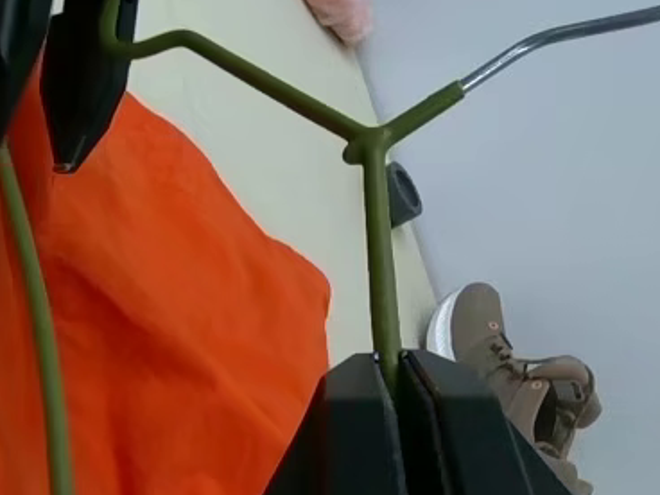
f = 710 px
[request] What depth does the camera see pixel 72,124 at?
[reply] The range from the camera to pixel 72,124 is 234mm.
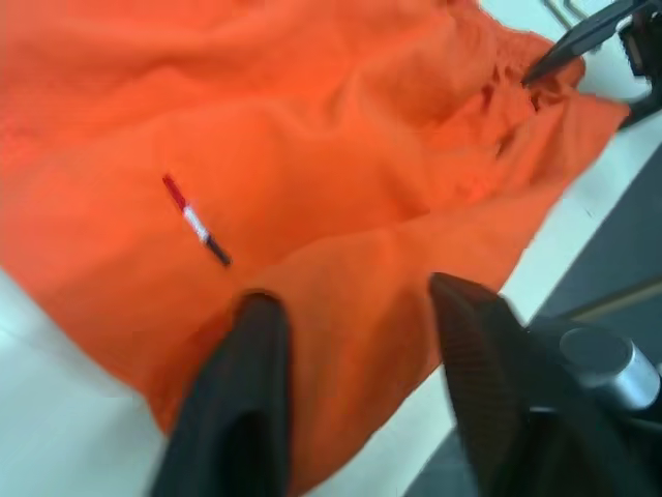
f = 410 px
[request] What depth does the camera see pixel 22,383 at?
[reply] The range from the camera to pixel 22,383 is 123mm.
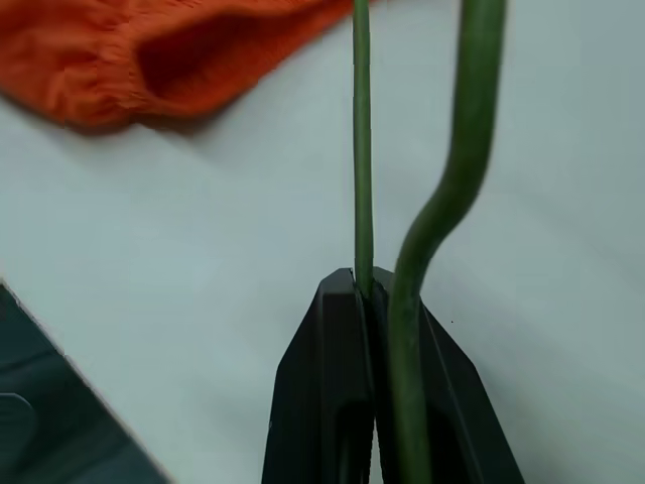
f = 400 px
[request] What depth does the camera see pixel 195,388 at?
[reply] The range from the camera to pixel 195,388 is 126mm.
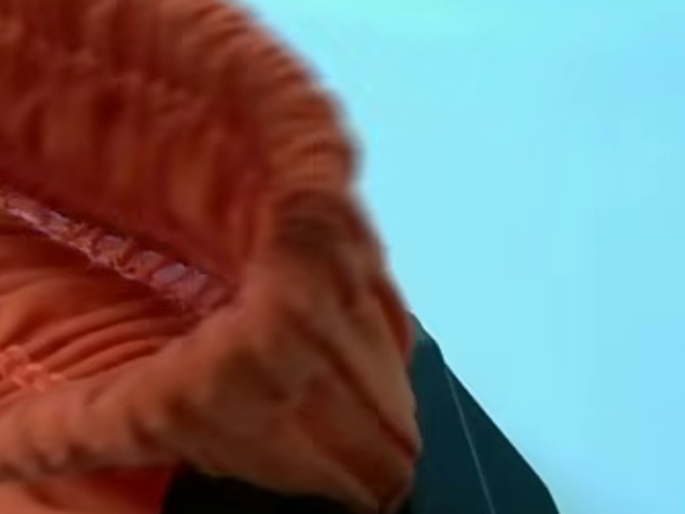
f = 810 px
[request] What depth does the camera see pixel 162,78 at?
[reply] The range from the camera to pixel 162,78 is 63mm.
